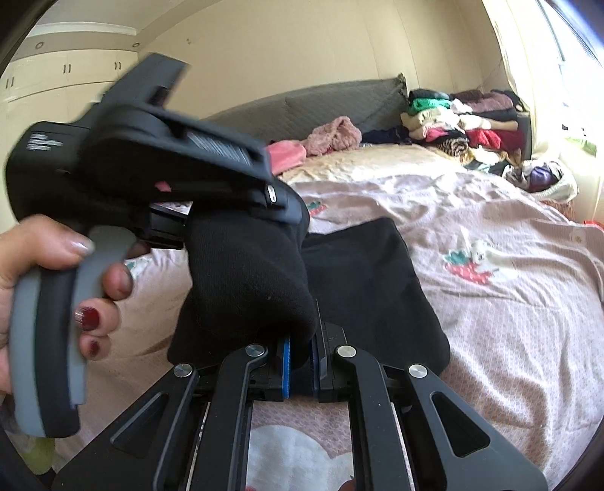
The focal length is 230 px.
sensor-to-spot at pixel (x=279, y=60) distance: 175 cm
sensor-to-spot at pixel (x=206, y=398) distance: 6 cm
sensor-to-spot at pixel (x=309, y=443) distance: 10 cm
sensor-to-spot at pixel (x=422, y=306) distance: 17 cm
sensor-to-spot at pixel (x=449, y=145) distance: 115 cm
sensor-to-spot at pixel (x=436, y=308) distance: 17 cm
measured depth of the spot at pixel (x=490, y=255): 21 cm
